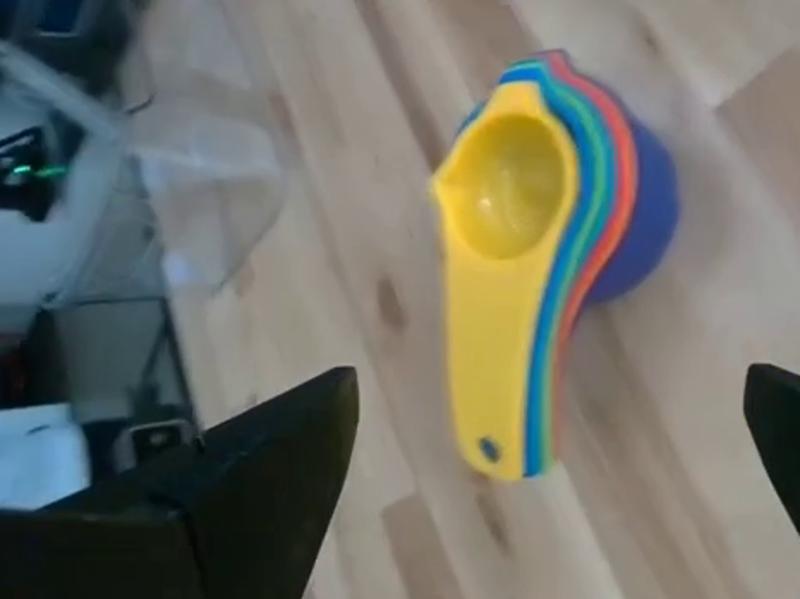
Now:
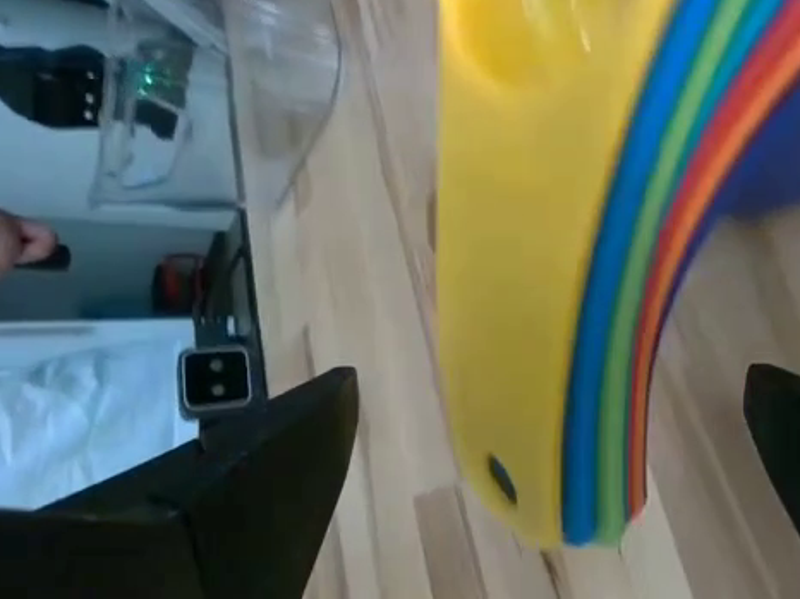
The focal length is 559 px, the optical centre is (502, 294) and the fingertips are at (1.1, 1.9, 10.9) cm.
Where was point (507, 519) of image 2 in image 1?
[492, 469]
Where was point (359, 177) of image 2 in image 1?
[310, 271]
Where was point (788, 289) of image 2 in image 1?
[622, 347]
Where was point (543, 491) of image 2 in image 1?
[514, 449]
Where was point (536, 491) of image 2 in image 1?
[510, 450]
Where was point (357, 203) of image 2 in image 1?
[309, 291]
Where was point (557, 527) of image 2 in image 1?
[520, 469]
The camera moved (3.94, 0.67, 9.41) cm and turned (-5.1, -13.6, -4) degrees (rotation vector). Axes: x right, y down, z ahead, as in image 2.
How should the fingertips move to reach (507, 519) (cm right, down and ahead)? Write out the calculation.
Match in image 1: (492, 469)
Lens distortion: small
With the camera's turn undone = (492, 469) rotated by (5.1, 13.6, 4) degrees = (615, 422)
Parallax in x = 615 - 507 = 108 px
Pixels from centre = 615 - 502 = 113 px
Depth = (focal length * move right - pixels from centre * move ahead) / parallax = (559 * 3.94 - 113 * 9.41) / 108 = (2202.46 - 1063.33) / 108 = 1139.13 / 108 = 10.5 cm
Right of the camera = (x - centre x) * depth / focal length = (507 - 502) * 10.5 / 559 = 0.1 cm
Down from the camera = (y - centre y) * depth / focal length = (519 - 294) * 10.5 / 559 = 4.2 cm
Offset = (right, down, depth) - fingertips = (0.1, 4.2, 10.5) - (1.1, 1.9, 10.9) = (-1.0, 2.3, -0.4) cm
If I closed now, would that point be between the fingertips? no
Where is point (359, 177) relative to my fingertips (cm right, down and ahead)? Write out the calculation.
Match in image 1: (310, 271)
Lens distortion: small
With the camera's turn undone = (310, 271) rotated by (5.1, 13.6, 4) degrees = (452, 215)
Parallax in x = 452 - 359 = 93 px
Pixels from centre = 452 - 502 = -50 px
Depth = (focal length * move right - pixels from centre * move ahead) / parallax = (559 * 3.94 - (-50) * 9.41) / 93 = (2202.46 - (-470.5)) / 93 = 2672.96 / 93 = 28.7 cm
Right of the camera = (x - centre x) * depth / focal length = (359 - 502) * 28.7 / 559 = -7.3 cm
Down from the camera = (y - centre y) * depth / focal length = (177 - 294) * 28.7 / 559 = -6.0 cm
Offset = (right, down, depth) - fingertips = (-7.3, -6.0, 28.7) - (1.1, 1.9, 10.9) = (-8.4, -7.9, 17.8) cm
If I closed now, would that point be between the fingertips? no
